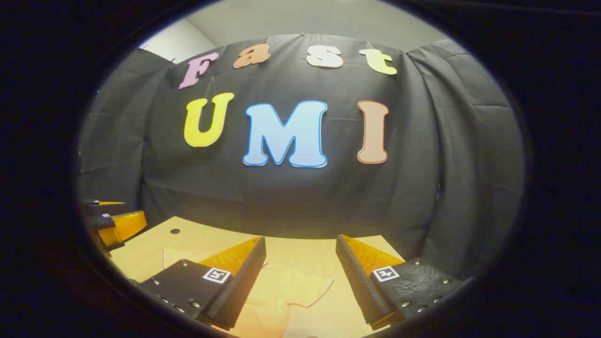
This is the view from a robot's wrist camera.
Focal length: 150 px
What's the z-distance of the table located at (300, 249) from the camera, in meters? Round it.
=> about 0.54 meters
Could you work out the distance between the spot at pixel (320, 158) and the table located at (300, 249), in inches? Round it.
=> about 17 inches
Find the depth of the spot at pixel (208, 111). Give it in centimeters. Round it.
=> about 63 centimeters
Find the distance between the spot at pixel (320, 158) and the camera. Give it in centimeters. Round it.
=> about 61 centimeters
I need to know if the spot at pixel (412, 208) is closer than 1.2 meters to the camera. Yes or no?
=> yes
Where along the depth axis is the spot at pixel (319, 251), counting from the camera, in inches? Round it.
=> about 20 inches
